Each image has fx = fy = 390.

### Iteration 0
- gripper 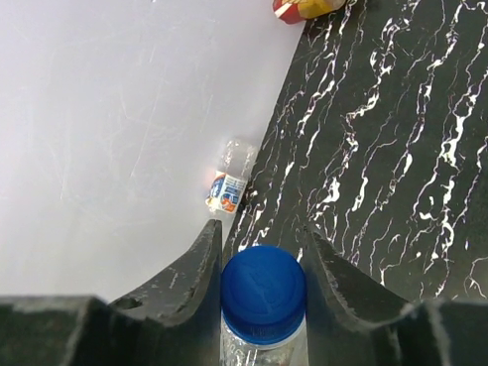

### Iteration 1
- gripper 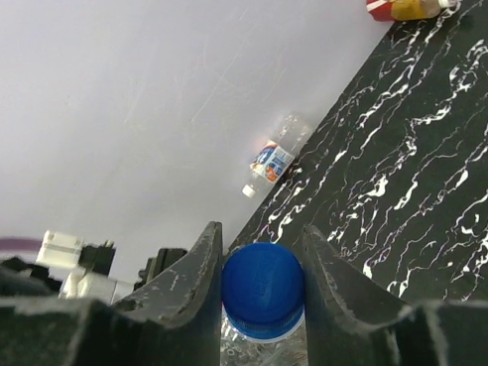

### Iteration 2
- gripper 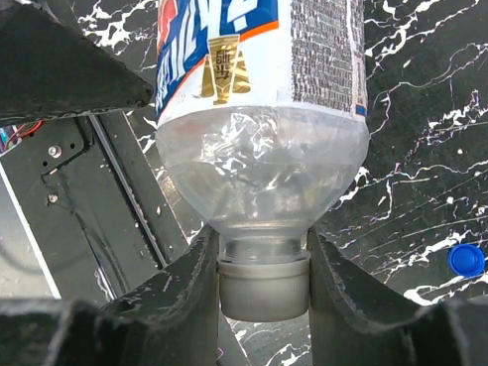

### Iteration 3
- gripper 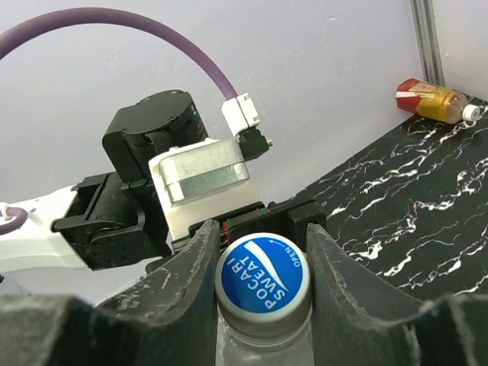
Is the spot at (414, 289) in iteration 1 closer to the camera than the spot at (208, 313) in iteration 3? no
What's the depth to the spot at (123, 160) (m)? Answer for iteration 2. 0.454m
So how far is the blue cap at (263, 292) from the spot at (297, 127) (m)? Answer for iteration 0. 0.614m
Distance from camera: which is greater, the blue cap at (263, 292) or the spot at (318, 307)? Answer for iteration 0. the blue cap at (263, 292)
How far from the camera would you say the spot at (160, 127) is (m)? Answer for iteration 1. 0.743m
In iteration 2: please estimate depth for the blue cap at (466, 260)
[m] 0.353m
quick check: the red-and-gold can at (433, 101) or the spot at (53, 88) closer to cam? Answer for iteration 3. the spot at (53, 88)
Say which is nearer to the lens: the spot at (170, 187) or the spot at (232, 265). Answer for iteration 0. the spot at (232, 265)
